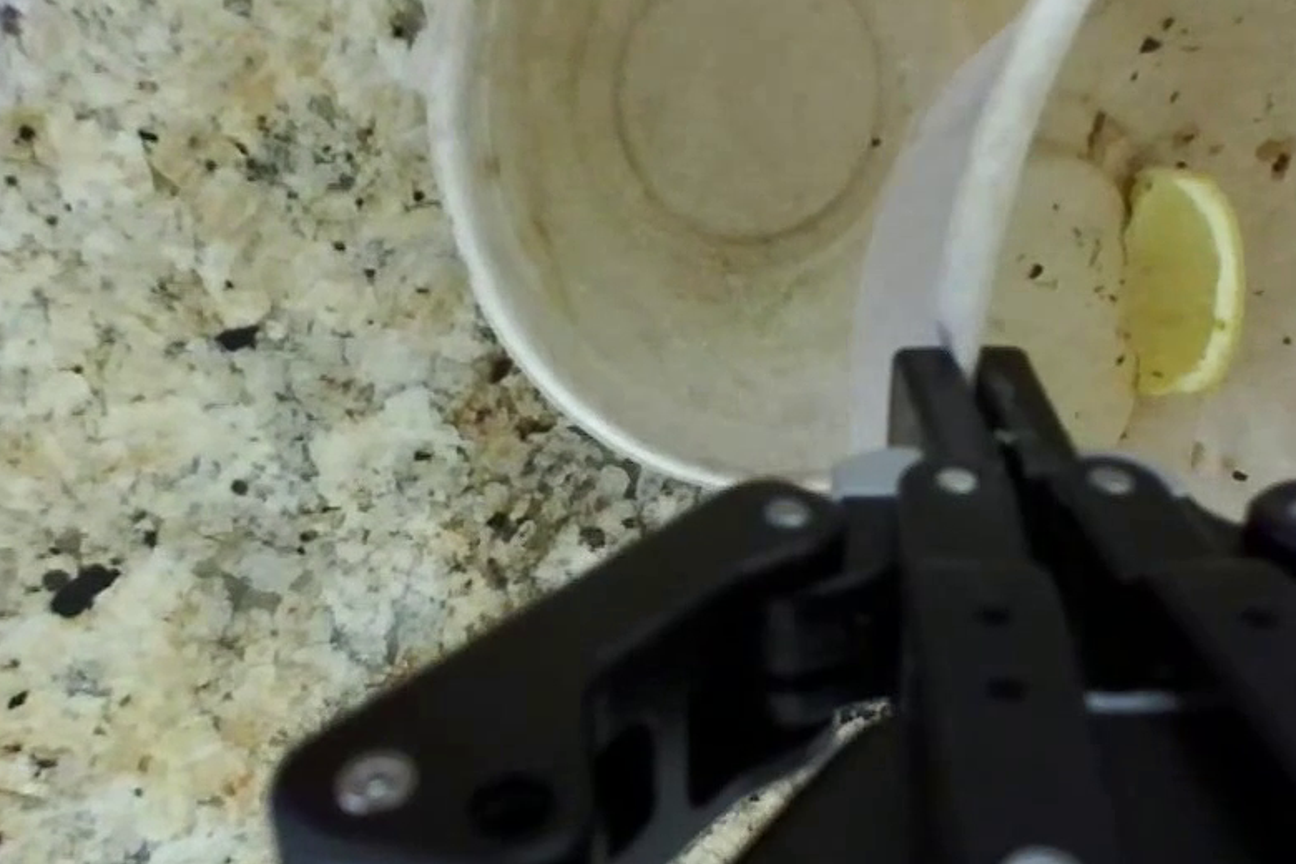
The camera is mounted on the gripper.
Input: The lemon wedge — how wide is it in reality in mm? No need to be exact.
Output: 23 mm.
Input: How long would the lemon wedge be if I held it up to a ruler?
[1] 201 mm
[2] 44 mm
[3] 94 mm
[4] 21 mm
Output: 2
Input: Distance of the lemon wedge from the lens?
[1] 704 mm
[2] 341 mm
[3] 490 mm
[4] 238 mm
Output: 4
